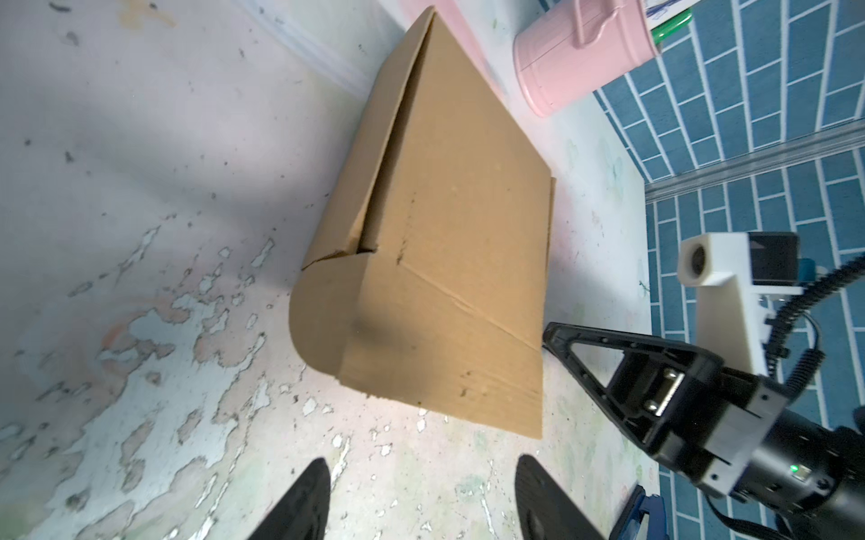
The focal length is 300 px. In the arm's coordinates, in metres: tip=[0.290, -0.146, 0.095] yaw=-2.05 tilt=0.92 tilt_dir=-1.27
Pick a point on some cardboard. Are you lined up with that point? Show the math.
Cardboard: pixel (416, 310)
Going straight down, the gripper lands at: (301, 418)
Gap right in the picture ≈ 0.020 m
Gap up in the picture ≈ 0.049 m
Picture right, in the arm's axes = (cos(yaw), sin(yaw)) = (cos(-2.05), sin(-2.05)) = (-0.461, -0.887)
Picture up, in the arm's axes = (-sin(yaw), cos(yaw)) = (0.887, -0.461)
Move = gap right * picture right + gap up * picture up = 0.020 * (-0.461, -0.887) + 0.049 * (0.887, -0.461) = (0.034, -0.040) m
Target = tip + move = (0.290, -0.146) + (0.034, -0.040) = (0.324, -0.186) m
Distance to move = sqrt(0.034^2 + (-0.040)^2) = 0.052 m
Lined up (within 0.02 m)? 0.052 >= 0.02, so no
